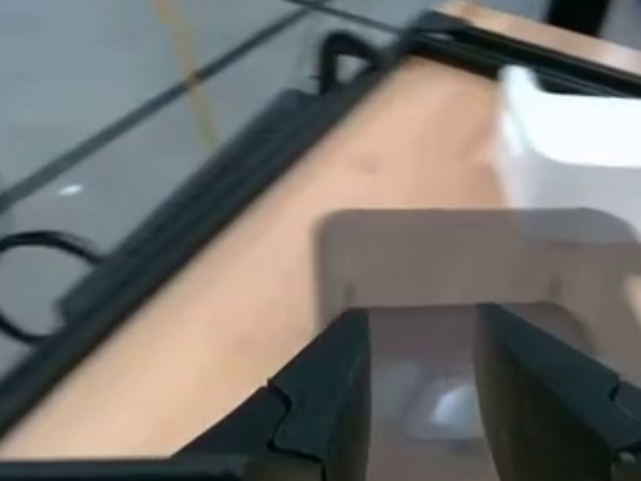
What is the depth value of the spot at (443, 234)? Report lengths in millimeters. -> About 371mm
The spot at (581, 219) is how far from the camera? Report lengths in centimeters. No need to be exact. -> About 37cm
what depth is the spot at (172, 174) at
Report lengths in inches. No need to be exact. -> About 73in
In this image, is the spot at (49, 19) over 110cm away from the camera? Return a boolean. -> True
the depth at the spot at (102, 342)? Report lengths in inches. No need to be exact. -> About 15in
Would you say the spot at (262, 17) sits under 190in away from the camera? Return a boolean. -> True
